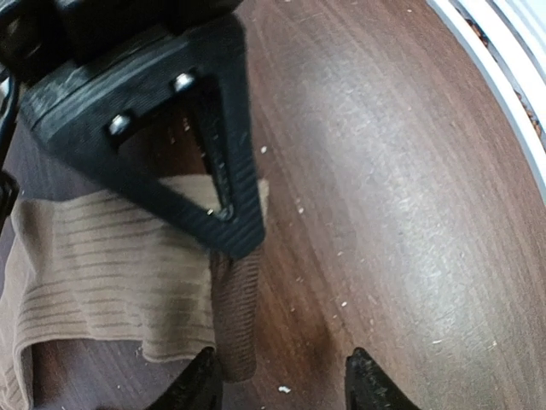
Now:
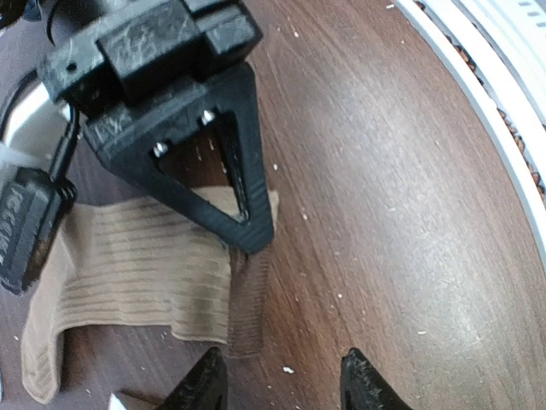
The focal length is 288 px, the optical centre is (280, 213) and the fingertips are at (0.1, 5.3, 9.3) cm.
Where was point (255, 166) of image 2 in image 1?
[243, 148]
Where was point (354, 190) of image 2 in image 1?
[359, 178]
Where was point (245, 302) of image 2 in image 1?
[231, 314]
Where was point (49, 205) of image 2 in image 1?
out of view
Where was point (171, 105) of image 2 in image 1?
[135, 64]
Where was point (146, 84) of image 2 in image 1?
[101, 33]
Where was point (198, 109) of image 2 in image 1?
[170, 70]
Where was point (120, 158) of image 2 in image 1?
[64, 135]
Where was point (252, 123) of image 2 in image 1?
[239, 91]
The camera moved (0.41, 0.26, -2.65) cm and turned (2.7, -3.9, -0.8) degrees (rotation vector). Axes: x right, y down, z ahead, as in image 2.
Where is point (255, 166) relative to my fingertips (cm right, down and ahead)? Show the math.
Same point in image 1: (243, 148)
Lens distortion: small
Without the rotation = (243, 148) rotated by (-2.7, 3.9, 0.8) degrees = (264, 162)
Disparity in x = 264 - 255 = 9 px, too small to triangulate
Estimated depth ~ 11.9 cm
Right of the camera = (x - centre x) * depth / focal length = (255 - 280) * 11.9 / 288 = -1.0 cm
Down from the camera = (y - centre y) * depth / focal length = (166 - 213) * 11.9 / 288 = -1.9 cm
From the fingertips = (right, down, depth) - fingertips = (-1.0, -1.9, 11.9) - (0.1, 5.3, 9.3) = (-1.1, -7.2, 2.6) cm
Between the fingers? no
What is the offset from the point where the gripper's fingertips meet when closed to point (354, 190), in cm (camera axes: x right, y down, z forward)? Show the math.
Same point in image 1: (359, 178)
Lens distortion: small
Without the rotation = (359, 178) rotated by (-2.7, 3.9, 0.8) degrees = (380, 192)
Disparity in x = 380 - 354 = 26 px
Pixels from centre = 380 - 280 = 100 px
Depth = (focal length * move right - pixels from centre * move ahead) / disparity = (288 * 0.41 - 100 * (-2.65)) / 26 = (118.08 - (-265)) / 26 = 383.08 / 26 = 14.7 cm
Right of the camera = (x - centre x) * depth / focal length = (354 - 280) * 14.7 / 288 = 3.8 cm
Down from the camera = (y - centre y) * depth / focal length = (190 - 213) * 14.7 / 288 = -1.2 cm
From the fingertips = (right, down, depth) - fingertips = (3.8, -1.2, 14.7) - (0.1, 5.3, 9.3) = (3.7, -6.5, 5.4) cm
Between the fingers? no
